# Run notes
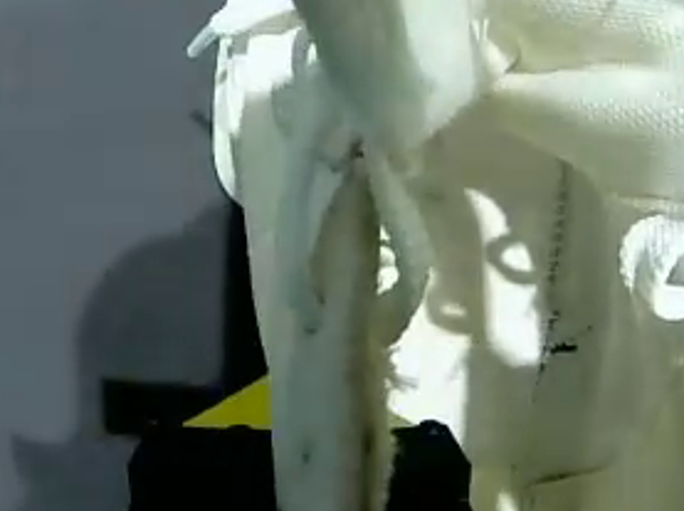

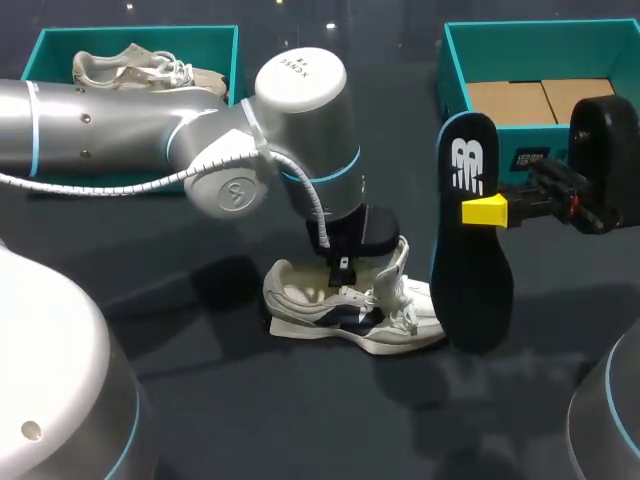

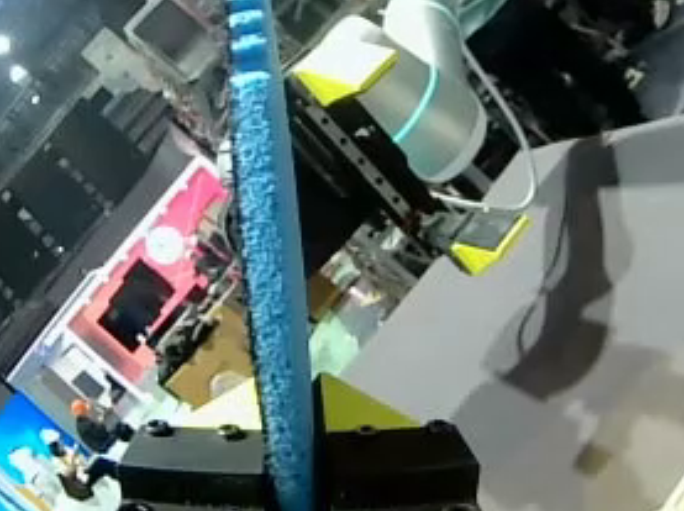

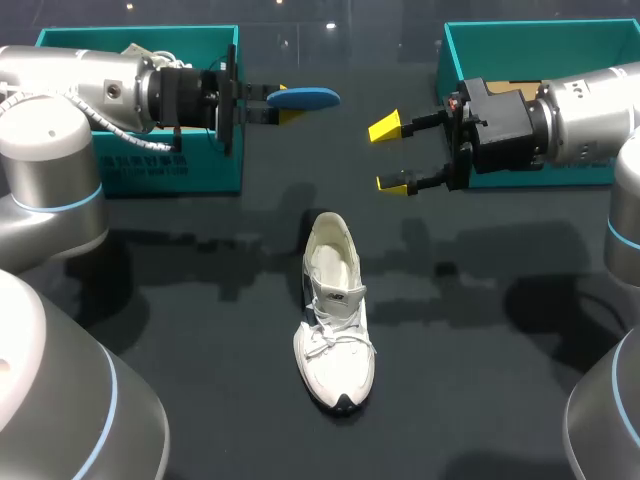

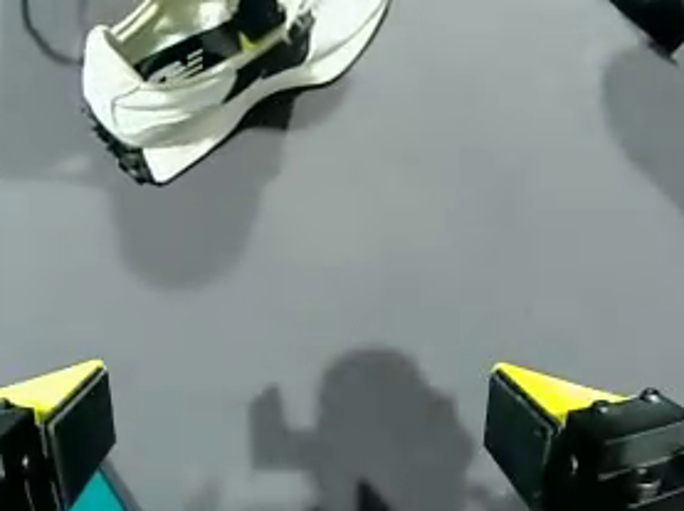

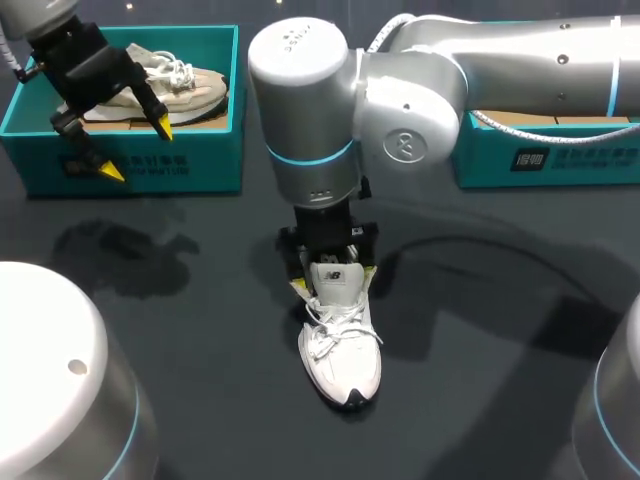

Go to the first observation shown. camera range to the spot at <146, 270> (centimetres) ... 14.6
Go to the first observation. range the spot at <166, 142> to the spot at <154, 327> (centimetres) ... 5.5
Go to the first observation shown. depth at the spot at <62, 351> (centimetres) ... 14.2
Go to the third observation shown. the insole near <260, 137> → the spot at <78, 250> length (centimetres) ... 659.4
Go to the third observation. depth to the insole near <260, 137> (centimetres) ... 7.6
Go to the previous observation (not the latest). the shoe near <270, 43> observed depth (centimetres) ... 33.3
